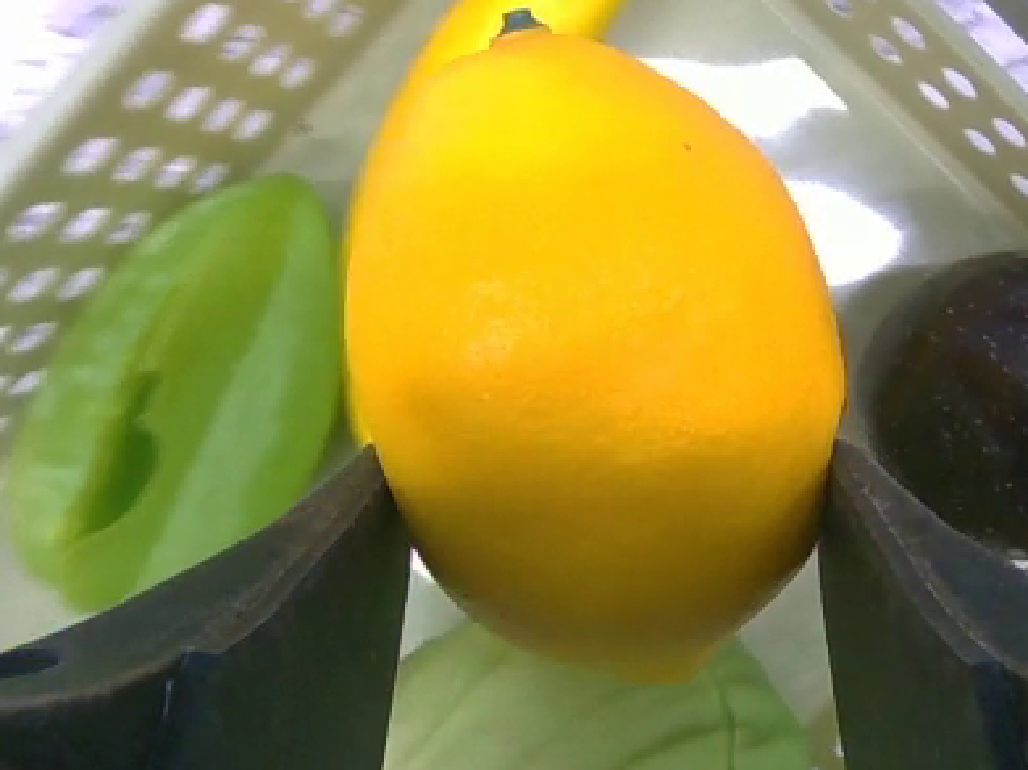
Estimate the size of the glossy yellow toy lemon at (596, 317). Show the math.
True size ≈ 7.2 cm
Opposite edges: (520, 643), (654, 72)
Apparent size = √((654 - 520)² + (643 - 72)²) = 587 px
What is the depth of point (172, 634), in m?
0.083
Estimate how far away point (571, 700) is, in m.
0.185
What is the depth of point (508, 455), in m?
0.112
